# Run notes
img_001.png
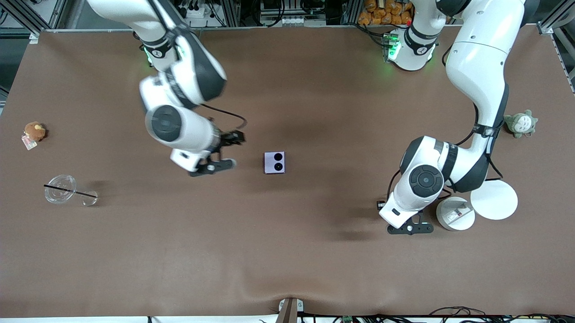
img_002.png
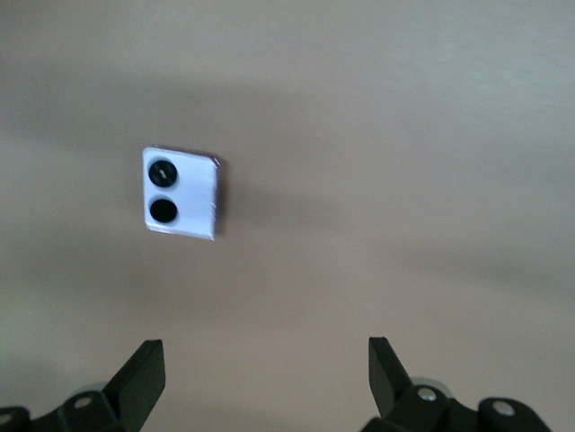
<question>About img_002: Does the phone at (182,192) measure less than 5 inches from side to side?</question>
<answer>yes</answer>
